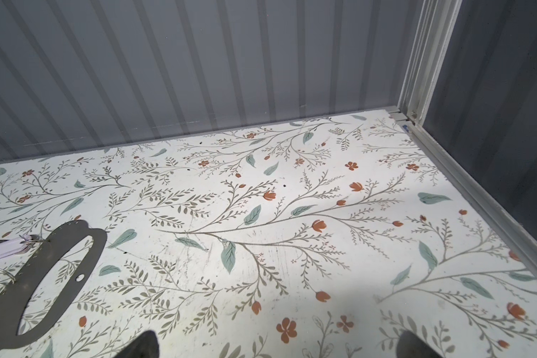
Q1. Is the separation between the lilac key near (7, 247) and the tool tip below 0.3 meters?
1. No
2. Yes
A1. 1

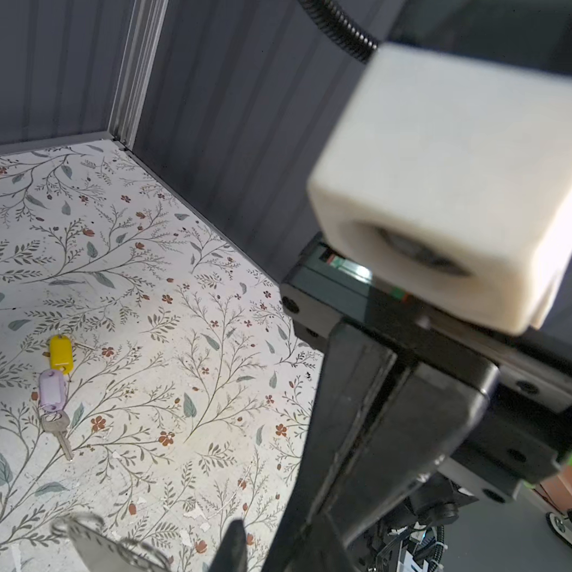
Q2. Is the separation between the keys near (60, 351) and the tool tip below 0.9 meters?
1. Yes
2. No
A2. 1

